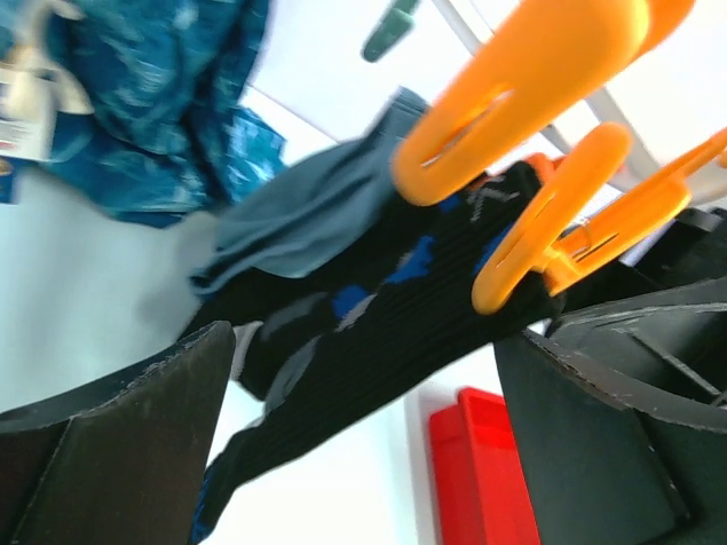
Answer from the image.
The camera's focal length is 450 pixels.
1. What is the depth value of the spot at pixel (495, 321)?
135 mm
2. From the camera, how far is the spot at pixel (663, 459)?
65 mm
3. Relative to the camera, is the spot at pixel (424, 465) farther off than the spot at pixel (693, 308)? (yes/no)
Yes
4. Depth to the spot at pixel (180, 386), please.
110 mm
